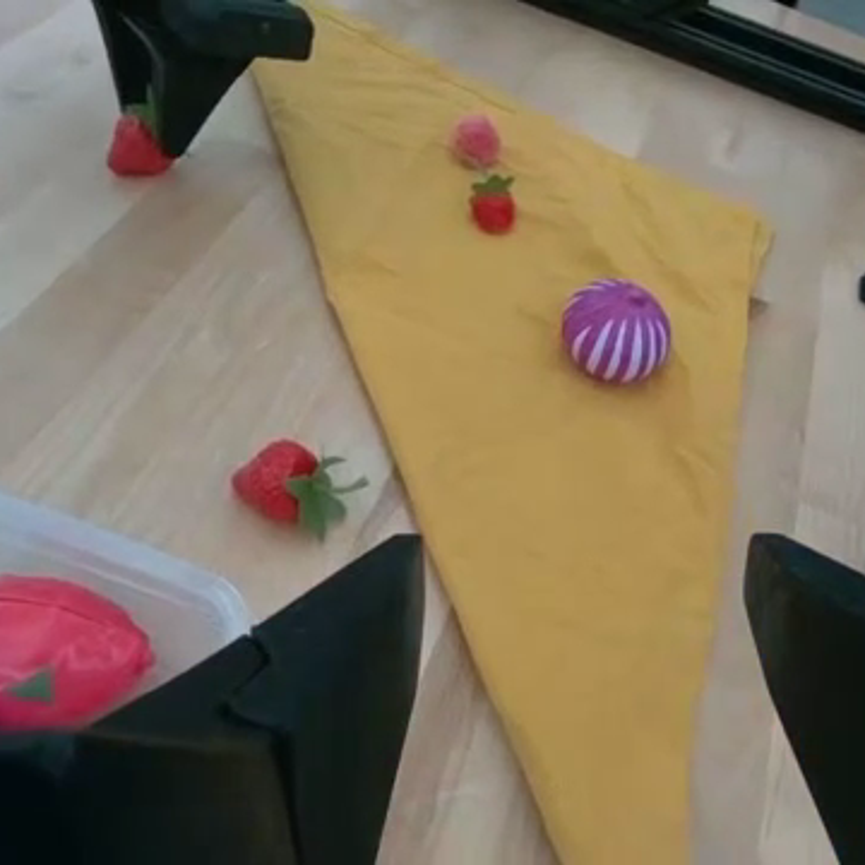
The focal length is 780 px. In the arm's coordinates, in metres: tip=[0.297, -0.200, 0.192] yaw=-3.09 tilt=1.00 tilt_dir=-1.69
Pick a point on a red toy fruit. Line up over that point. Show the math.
Red toy fruit: at (22, 652)
Going straight down, the gripper lands at: (405, 821)
Offset right in the picture ~ -0.122 m
Offset up in the picture ~ 0.033 m
Picture right, in the arm's axes = (cos(yaw), sin(yaw)) = (cos(-3.09), sin(-3.09)) = (-0.999, -0.052)
Picture up, in the arm's axes = (-sin(yaw), cos(yaw)) = (0.052, -0.999)
Move = offset right * picture right + offset up * picture up = -0.122 * (-0.999, -0.052) + 0.033 * (0.052, -0.999) = (0.124, -0.027) m
New position = tip + move = (0.297, -0.200) + (0.124, -0.027) = (0.421, -0.227) m
Distance to move = sqrt(0.124**2 + (-0.027)**2) = 0.127 m
Lined up before moving (within 0.02 m)? 0.127 >= 0.02, so no
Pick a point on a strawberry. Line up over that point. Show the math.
Strawberry: at (284, 484)
Going straight down, the gripper lands at: (405, 821)
Offset right in the picture ~ -0.060 m
Offset up in the picture ~ 0.115 m
Picture right, in the arm's axes = (cos(yaw), sin(yaw)) = (cos(-3.09), sin(-3.09)) = (-0.999, -0.052)
Picture up, in the arm's axes = (-sin(yaw), cos(yaw)) = (0.052, -0.999)
Move = offset right * picture right + offset up * picture up = -0.060 * (-0.999, -0.052) + 0.115 * (0.052, -0.999) = (0.066, -0.112) m
New position = tip + move = (0.297, -0.200) + (0.066, -0.112) = (0.363, -0.312) m
Distance to move = sqrt(0.066**2 + (-0.112)**2) = 0.130 m
Lined up before moving (within 0.02 m)? 0.130 >= 0.02, so no
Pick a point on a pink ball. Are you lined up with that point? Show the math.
Pink ball: at (616, 315)
Going straight down, the gripper lands at: (405, 821)
Offset right in the picture ~ 0.076 m
Offset up in the picture ~ 0.220 m
Picture right, in the arm's axes = (cos(yaw), sin(yaw)) = (cos(-3.09), sin(-3.09)) = (-0.999, -0.052)
Picture up, in the arm's axes = (-sin(yaw), cos(yaw)) = (0.052, -0.999)
Move = offset right * picture right + offset up * picture up = 0.076 * (-0.999, -0.052) + 0.220 * (0.052, -0.999) = (-0.064, -0.224) m
New position = tip + move = (0.297, -0.200) + (-0.064, -0.224) = (0.233, -0.424) m
Distance to move = sqrt((-0.064)**2 + (-0.224)**2) = 0.233 m
Lined up (within 0.02 m)? 0.233 >= 0.02, so no
